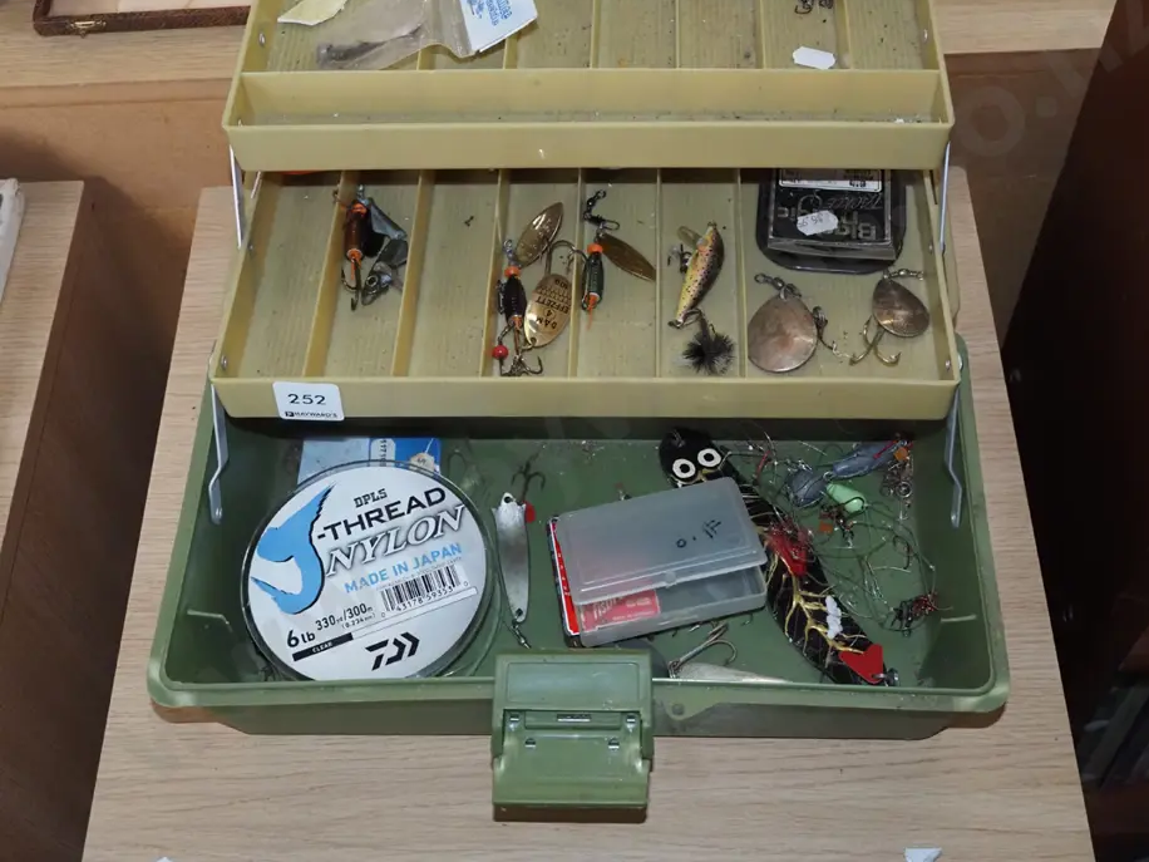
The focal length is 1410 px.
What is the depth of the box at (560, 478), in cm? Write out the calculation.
Opposite edges: (148, 654), (997, 581)
Real size ≈ 35.7 cm
Size in the image = √((997 − 148)² + (654 − 581)²) = 852 px
Distance = focal length × real size ÷ size in the image = 1410 × 35.7 ÷ 852 = 59.1 cm
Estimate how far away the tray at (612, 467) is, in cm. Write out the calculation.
Opposite edges: (156, 622), (988, 541)
Real size ≈ 35.0 cm
Size in the image = √((988 − 156)² + (622 − 541)²) = 836 px
Distance = focal length × real size ÷ size in the image = 1410 × 35.0 ÷ 836 = 59.0 cm
